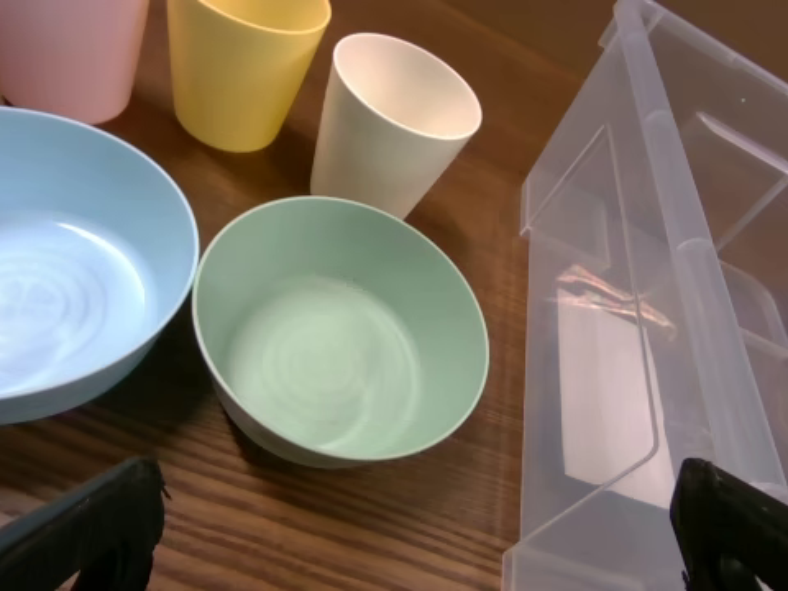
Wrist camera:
Input: Would shoving the container seen at <733, 222> rightward bring it closer to the middle of the picture?
Output: no
Input: If the container seen at <733, 222> were pushed a little toward the left edge of the frame, would it get farther from the centre?
Output: no
